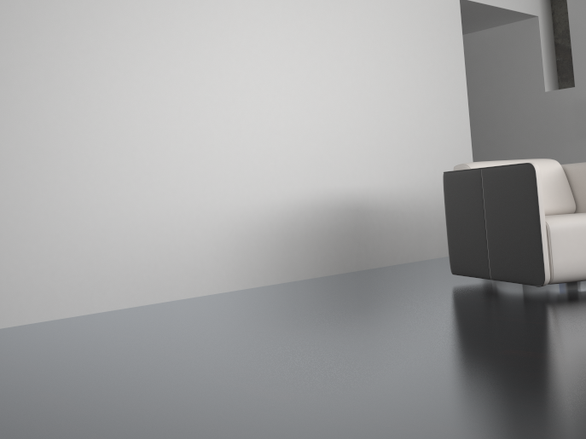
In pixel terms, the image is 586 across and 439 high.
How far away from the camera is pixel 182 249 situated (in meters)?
4.53

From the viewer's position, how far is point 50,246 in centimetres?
395

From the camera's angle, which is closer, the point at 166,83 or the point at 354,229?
the point at 166,83

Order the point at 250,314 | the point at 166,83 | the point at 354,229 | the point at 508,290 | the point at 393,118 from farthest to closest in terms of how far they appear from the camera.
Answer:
1. the point at 393,118
2. the point at 354,229
3. the point at 166,83
4. the point at 508,290
5. the point at 250,314

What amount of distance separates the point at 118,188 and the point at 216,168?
2.36 ft

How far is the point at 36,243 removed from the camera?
153 inches

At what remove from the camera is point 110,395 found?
2.28m

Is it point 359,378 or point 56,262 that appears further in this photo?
point 56,262

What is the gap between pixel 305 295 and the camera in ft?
14.3

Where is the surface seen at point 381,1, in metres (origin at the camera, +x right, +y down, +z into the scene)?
(0.71, -1.74, 5.90)

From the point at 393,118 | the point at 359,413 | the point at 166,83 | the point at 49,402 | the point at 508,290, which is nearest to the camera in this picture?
the point at 359,413

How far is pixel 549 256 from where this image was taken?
377 centimetres

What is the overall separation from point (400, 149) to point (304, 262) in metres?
1.38

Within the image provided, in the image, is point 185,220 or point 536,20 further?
point 536,20

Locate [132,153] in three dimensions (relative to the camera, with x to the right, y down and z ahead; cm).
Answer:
(-93, -38, 430)

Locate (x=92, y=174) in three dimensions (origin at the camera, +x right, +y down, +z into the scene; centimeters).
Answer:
(-111, -25, 412)

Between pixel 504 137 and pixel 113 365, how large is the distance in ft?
20.3

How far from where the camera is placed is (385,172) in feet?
19.2

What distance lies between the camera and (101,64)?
13.7 ft

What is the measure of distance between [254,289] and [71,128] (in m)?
1.56

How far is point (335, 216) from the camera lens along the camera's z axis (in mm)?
5456

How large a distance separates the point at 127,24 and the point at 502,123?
491 centimetres

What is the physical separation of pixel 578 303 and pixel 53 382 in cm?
231
